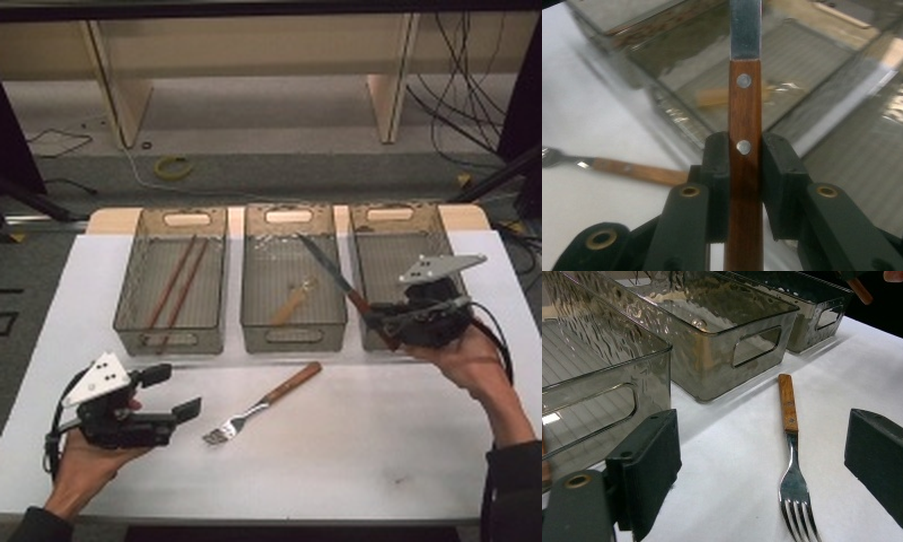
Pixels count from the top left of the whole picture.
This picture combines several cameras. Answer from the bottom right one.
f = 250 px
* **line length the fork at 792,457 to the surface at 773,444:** 2 cm
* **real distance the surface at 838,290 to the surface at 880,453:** 41 cm
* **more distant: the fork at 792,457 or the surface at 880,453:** The fork at 792,457
